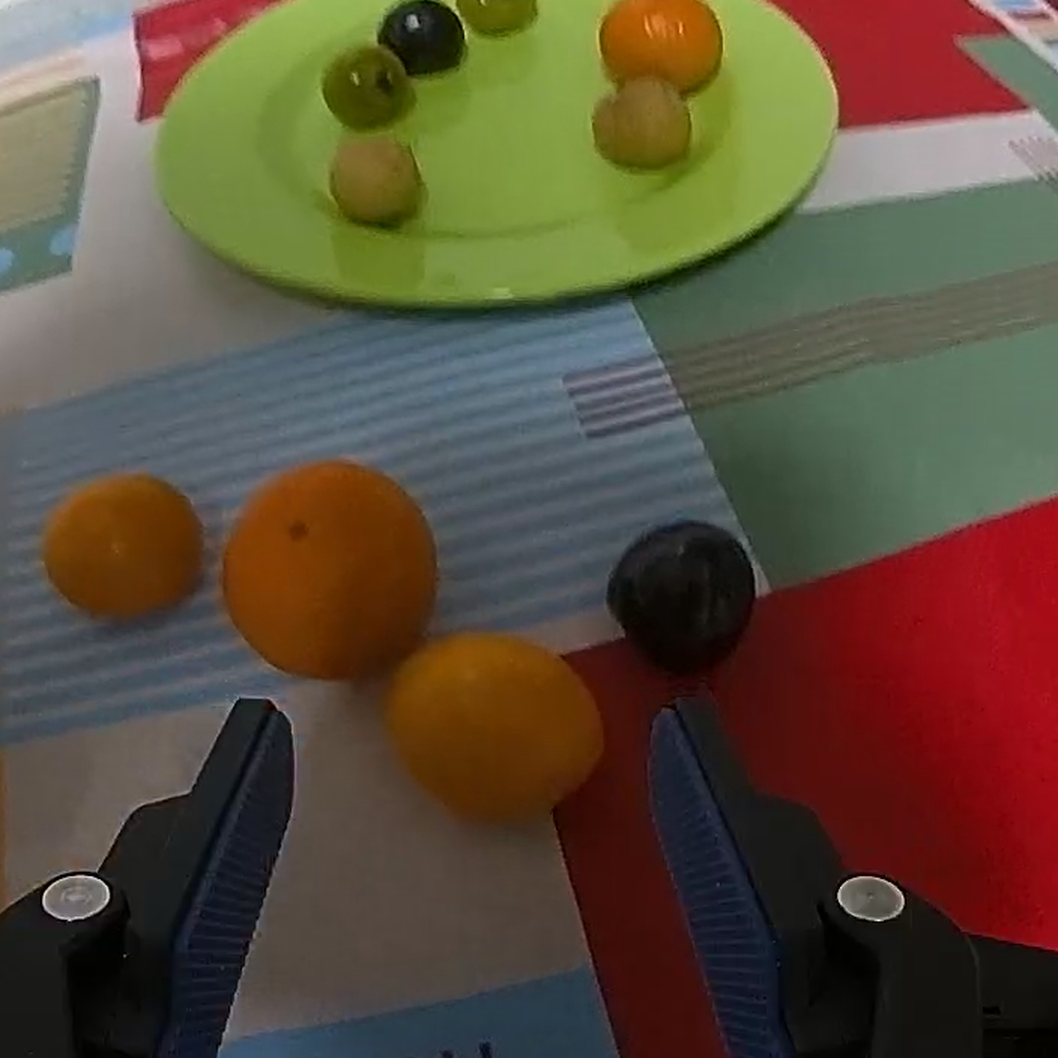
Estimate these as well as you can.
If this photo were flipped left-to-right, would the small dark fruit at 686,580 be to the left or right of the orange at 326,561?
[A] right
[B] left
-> B
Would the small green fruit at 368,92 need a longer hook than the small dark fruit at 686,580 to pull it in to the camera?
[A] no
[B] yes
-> B
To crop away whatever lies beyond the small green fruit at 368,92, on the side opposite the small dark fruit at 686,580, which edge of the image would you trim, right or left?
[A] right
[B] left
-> B
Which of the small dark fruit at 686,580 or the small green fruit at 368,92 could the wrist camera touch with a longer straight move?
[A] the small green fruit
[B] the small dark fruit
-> A
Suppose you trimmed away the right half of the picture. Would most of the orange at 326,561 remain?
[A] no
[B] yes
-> B
